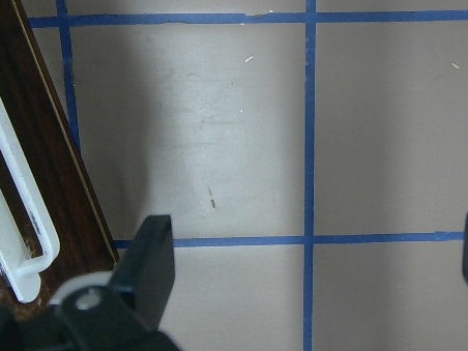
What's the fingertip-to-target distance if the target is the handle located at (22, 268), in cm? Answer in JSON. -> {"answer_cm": 27.8}
